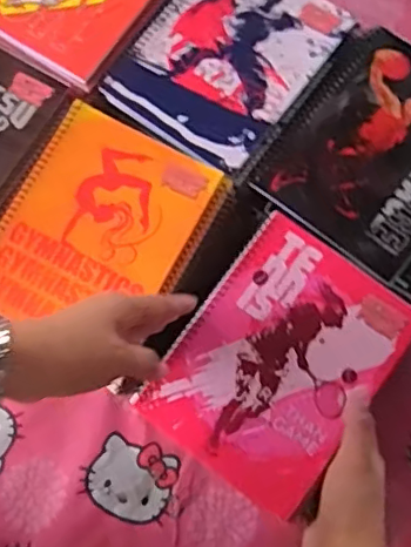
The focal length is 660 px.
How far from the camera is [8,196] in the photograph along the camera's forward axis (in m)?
0.554

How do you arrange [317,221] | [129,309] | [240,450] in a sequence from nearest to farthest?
[129,309], [240,450], [317,221]

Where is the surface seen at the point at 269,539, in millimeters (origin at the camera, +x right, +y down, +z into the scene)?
(58, 247, 621)

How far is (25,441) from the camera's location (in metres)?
0.613

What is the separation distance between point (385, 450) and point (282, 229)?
0.245 metres

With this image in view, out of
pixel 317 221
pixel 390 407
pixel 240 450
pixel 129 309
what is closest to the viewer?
pixel 129 309

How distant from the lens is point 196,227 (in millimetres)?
565

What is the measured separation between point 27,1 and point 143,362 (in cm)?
38.2

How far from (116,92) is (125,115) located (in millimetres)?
23

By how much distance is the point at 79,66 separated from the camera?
596mm

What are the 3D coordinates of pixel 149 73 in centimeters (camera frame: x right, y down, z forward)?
(-5.2, -18.3, 60.5)

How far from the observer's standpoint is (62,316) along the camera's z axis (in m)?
0.413

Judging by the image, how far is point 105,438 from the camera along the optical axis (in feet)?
2.042

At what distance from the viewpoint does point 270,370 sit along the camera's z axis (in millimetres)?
539

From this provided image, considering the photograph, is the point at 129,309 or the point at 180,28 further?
the point at 180,28

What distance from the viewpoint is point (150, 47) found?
0.610 m

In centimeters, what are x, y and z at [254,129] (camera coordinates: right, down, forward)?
(4.2, -12.8, 59.7)

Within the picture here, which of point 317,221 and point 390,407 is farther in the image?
point 390,407

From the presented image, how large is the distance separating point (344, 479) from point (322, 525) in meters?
0.037

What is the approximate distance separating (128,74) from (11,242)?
0.191 meters

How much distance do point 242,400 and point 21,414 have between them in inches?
8.87

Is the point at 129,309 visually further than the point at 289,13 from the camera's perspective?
No

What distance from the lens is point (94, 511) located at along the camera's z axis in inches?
23.79
